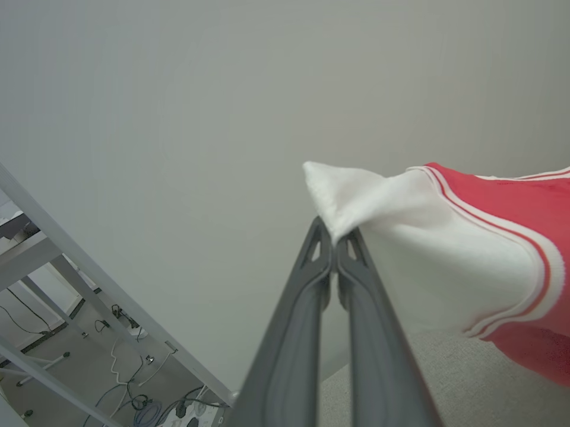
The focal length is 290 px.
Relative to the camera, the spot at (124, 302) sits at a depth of 566 millimeters.
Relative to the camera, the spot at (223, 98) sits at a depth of 460 millimeters.
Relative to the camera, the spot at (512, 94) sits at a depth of 573 millimeters.
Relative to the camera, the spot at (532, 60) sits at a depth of 555 millimeters.
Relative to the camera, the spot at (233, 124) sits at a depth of 487 millimeters.
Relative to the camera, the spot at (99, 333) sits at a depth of 2117 millimeters.
